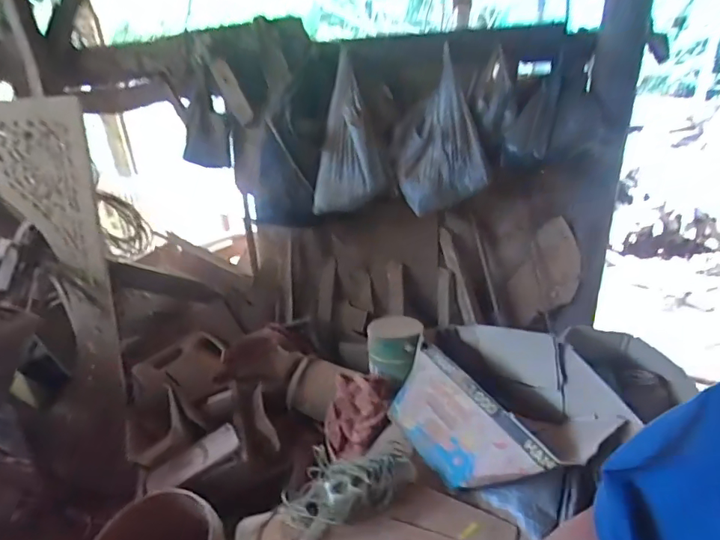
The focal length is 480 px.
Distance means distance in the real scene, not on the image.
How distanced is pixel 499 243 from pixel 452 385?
2.057 feet

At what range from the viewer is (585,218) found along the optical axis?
1611mm

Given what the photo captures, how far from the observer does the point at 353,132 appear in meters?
1.370

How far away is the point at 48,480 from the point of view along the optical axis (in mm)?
1524

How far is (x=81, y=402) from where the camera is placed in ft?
5.136

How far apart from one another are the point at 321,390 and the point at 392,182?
688 mm

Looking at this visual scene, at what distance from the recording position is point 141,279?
1884mm

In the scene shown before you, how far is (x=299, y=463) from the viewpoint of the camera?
142.9cm

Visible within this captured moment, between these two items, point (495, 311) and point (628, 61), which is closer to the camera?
point (628, 61)

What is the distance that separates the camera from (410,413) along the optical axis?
51.85 inches

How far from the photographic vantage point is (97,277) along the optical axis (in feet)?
4.885

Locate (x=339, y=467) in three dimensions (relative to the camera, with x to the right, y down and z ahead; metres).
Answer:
(-0.048, 0.466, 1.142)

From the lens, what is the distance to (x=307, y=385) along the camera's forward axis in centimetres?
154.3

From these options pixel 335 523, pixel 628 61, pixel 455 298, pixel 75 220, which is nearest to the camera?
pixel 335 523

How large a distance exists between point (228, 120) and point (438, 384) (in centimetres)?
95.9

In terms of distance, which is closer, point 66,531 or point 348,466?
point 348,466

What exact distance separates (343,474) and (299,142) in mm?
886

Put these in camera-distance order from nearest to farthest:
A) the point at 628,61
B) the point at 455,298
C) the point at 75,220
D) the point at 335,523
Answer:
the point at 335,523
the point at 628,61
the point at 75,220
the point at 455,298

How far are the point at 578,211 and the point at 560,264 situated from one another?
22.8 cm

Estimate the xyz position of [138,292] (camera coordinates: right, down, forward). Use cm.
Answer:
(-89.8, 9.3, 196.9)

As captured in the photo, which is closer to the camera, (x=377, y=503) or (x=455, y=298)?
(x=377, y=503)

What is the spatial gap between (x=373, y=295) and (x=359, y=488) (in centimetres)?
78.0

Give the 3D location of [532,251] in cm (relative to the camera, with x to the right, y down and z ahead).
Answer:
(59.1, -6.3, 166.1)
